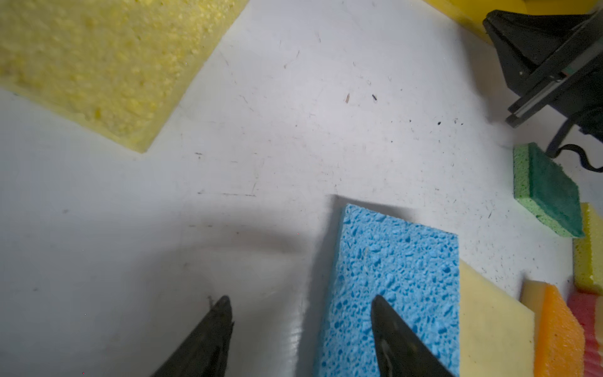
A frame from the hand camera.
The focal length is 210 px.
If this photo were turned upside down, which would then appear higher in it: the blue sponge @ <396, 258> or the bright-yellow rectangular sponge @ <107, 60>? The blue sponge
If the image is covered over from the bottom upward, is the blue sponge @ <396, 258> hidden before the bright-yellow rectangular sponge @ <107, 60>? Yes
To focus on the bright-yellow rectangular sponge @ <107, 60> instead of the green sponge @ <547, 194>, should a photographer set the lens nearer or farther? Nearer
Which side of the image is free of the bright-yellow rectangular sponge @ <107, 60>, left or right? Right
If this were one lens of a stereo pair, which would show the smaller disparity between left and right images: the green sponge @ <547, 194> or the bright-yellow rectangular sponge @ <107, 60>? The green sponge
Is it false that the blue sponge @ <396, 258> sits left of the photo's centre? Yes
